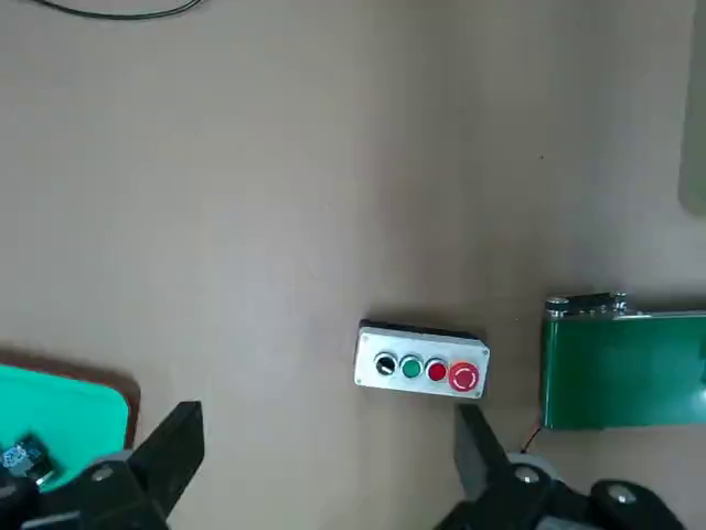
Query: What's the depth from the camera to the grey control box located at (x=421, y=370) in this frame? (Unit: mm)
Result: 546 mm or so.
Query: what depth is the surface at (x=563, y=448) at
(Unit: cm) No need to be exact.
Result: Maybe 65 cm.
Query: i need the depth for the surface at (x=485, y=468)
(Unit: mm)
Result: About 106 mm.
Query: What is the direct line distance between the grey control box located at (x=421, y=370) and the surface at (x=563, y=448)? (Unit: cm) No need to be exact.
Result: 29 cm
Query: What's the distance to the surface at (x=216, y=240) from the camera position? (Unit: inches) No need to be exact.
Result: It's about 23 in away.
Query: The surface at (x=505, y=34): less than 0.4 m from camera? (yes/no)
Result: No
